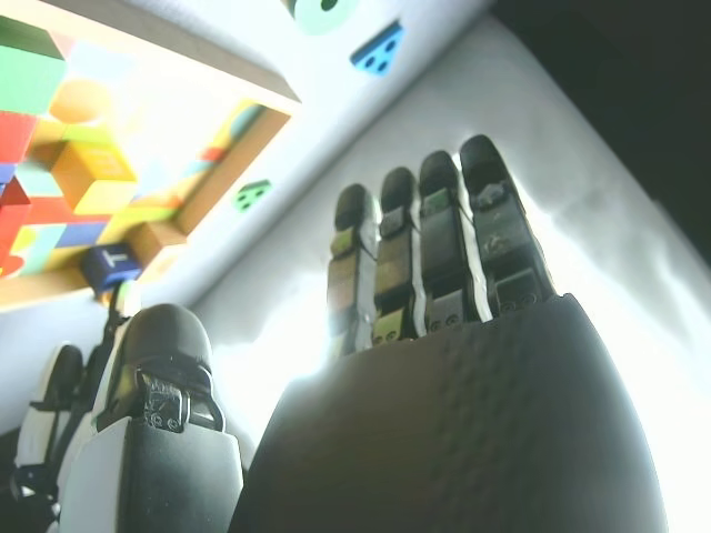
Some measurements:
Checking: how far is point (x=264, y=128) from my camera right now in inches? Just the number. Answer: 14.7
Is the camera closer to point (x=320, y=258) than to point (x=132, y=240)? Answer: no
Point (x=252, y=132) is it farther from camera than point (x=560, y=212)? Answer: no
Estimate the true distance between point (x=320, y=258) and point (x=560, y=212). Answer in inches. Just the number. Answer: 18.5
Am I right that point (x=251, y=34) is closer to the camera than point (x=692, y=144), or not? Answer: yes
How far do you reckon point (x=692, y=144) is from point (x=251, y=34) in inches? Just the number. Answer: 28.0
